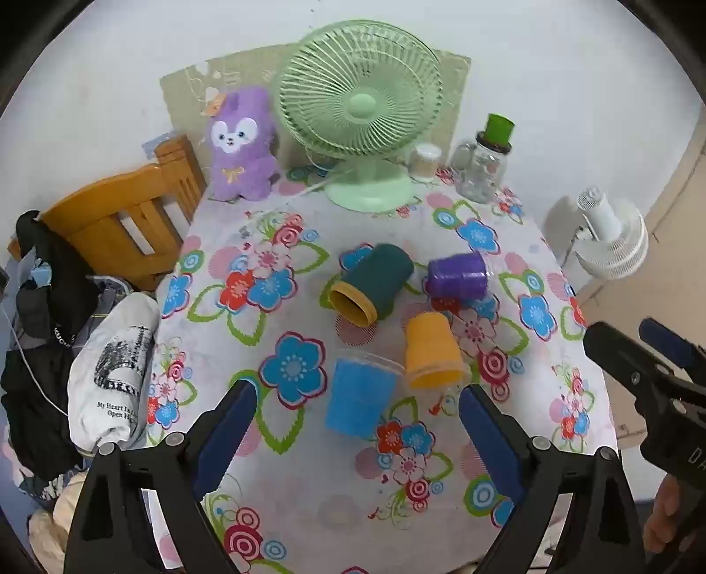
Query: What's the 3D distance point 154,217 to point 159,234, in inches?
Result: 2.3 inches
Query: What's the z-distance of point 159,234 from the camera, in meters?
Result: Approximately 0.564 meters.
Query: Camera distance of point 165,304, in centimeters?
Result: I'd say 35.5 centimeters.
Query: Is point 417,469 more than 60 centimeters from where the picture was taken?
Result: no
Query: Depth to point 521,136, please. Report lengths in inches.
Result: It's 18.6 inches away.
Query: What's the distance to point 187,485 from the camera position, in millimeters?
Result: Looks like 50 millimeters.
